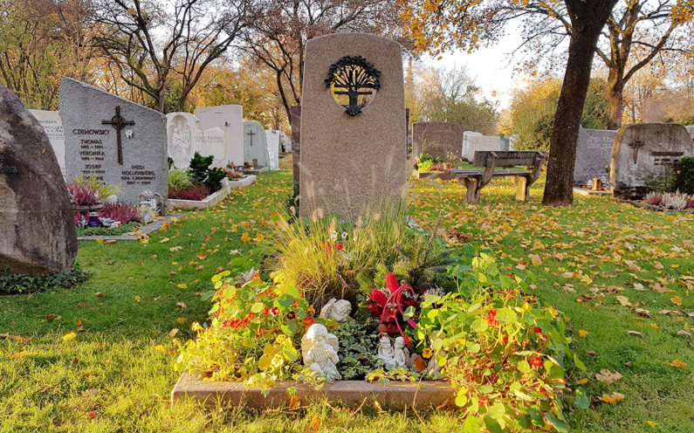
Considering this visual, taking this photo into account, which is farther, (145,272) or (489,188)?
(489,188)

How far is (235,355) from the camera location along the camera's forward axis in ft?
8.29

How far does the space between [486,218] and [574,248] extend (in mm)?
2090

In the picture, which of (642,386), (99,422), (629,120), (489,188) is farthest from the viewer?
(629,120)

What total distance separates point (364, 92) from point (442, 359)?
12.6 feet

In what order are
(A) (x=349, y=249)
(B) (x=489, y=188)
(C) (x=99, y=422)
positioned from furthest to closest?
(B) (x=489, y=188) > (A) (x=349, y=249) > (C) (x=99, y=422)

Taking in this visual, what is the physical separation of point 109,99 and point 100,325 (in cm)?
541

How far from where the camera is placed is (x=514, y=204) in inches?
370

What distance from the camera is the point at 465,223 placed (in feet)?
23.6

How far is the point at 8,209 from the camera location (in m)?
3.42

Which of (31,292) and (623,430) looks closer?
(623,430)

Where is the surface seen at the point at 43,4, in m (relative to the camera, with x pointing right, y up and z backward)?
(-10.70, 7.46, -15.14)

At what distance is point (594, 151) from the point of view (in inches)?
541

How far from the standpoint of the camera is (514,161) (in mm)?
9914

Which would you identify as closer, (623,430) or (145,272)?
(623,430)

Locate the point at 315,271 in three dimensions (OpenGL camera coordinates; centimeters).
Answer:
(-23, -41, -317)

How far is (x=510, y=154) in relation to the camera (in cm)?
975

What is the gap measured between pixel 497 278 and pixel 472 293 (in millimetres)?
417

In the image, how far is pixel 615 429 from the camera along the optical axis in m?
2.21

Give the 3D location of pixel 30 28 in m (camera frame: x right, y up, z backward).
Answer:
(-12.10, 7.18, -16.41)

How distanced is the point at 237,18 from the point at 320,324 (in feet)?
61.1

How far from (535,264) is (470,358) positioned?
311 centimetres

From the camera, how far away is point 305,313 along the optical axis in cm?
269
